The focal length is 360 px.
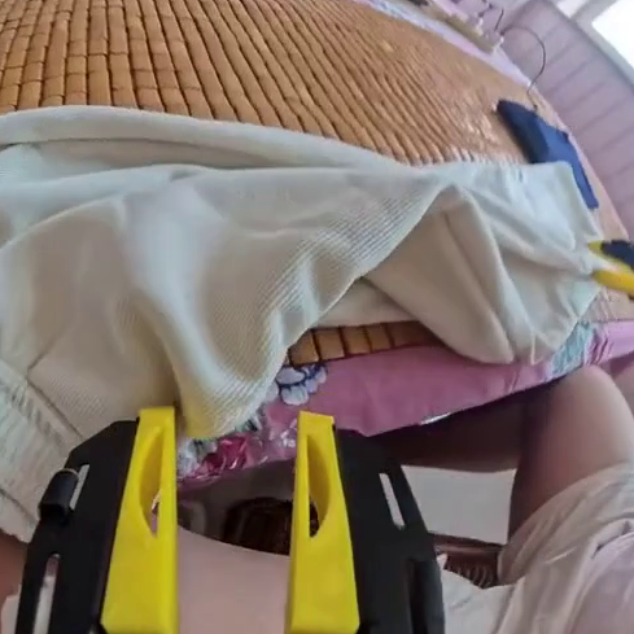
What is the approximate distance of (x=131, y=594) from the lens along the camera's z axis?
4.8cm

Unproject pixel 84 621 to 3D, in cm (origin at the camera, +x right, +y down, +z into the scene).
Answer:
(-4.0, 5.3, 4.0)

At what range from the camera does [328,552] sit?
0.219 feet

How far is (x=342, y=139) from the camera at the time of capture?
1.017 feet

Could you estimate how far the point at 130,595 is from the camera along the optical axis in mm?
48

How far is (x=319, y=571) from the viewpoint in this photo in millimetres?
62

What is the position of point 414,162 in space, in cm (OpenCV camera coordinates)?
(9.8, -15.3, 35.0)

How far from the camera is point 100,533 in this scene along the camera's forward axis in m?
0.058

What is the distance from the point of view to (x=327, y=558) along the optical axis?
0.065 m

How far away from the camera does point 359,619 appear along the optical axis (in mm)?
53

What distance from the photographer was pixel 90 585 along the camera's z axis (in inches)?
1.84
